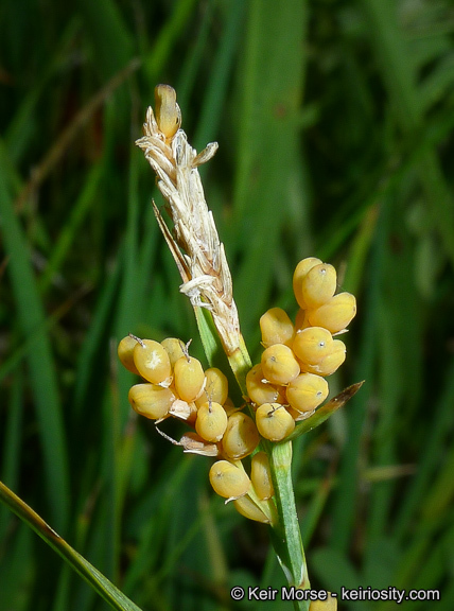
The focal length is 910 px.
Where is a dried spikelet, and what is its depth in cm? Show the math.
Location: (189, 216)
Opposite edges: (155, 89), (229, 352)
Size in pixels = sqrt((229 - 155)^2 + (352 - 89)^2) = 273 px
Physical size: about 1.5 cm
Distance = focal length * physical size / size in pixels = 910 * 1.5 / 273 = 5.0 cm
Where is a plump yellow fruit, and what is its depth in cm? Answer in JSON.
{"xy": [167, 110], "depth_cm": 5.1}
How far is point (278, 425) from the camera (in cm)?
5.0
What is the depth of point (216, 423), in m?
0.050
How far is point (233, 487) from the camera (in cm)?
5.1
